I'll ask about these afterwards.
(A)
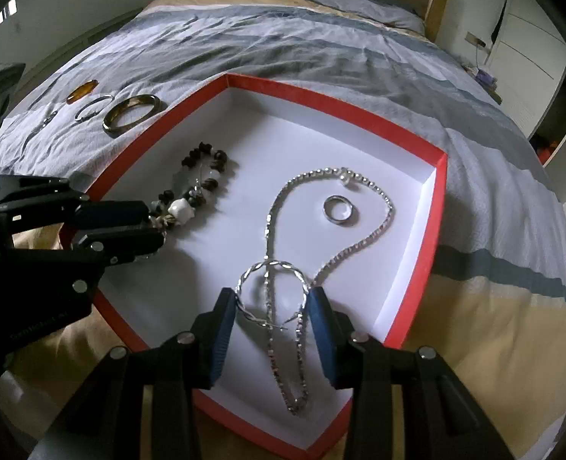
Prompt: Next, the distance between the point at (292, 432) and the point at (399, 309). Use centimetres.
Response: 8.7

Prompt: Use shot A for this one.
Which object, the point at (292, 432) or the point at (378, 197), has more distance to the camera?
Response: point at (378, 197)

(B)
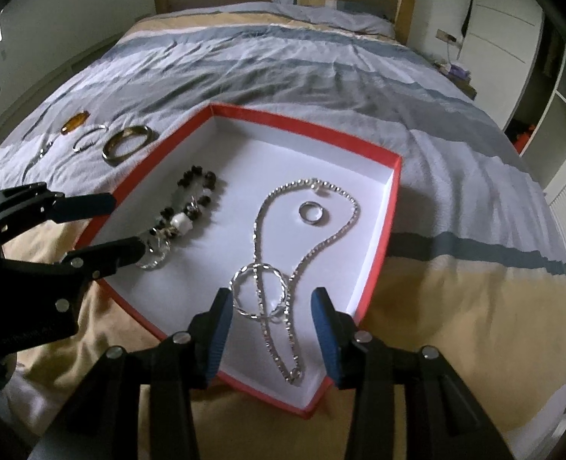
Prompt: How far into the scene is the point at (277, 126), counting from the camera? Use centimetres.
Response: 21.4

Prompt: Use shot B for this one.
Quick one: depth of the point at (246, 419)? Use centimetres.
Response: 10.5

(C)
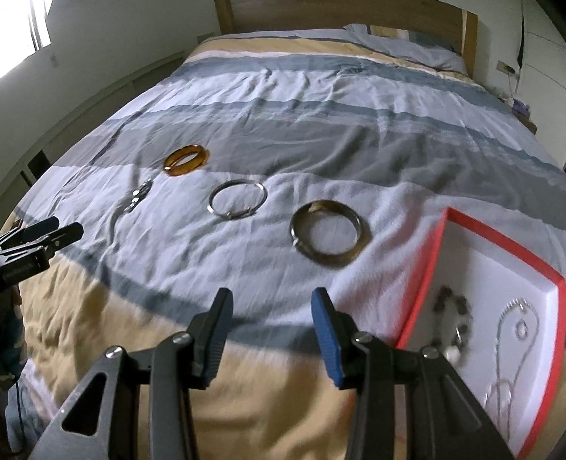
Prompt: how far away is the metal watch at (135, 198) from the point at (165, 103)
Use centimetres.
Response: 47.0

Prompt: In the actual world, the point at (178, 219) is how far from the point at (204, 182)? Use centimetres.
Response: 6.7

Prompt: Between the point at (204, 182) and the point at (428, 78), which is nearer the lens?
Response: point at (204, 182)

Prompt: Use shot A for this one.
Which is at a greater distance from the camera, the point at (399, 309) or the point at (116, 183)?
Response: point at (116, 183)

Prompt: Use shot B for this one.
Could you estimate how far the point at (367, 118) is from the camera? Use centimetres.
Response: 26.7

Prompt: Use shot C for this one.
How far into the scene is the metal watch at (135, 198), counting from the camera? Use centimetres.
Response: 29.9

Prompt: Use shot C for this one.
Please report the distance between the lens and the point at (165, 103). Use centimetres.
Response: 58.0

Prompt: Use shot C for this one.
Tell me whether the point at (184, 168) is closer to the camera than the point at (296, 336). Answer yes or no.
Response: no

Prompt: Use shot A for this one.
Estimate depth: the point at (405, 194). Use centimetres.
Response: 16.3

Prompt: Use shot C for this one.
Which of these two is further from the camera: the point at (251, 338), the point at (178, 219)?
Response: point at (178, 219)

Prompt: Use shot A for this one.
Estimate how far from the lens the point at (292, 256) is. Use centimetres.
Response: 13.9

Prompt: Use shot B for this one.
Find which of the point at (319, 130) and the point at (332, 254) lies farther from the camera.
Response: point at (319, 130)

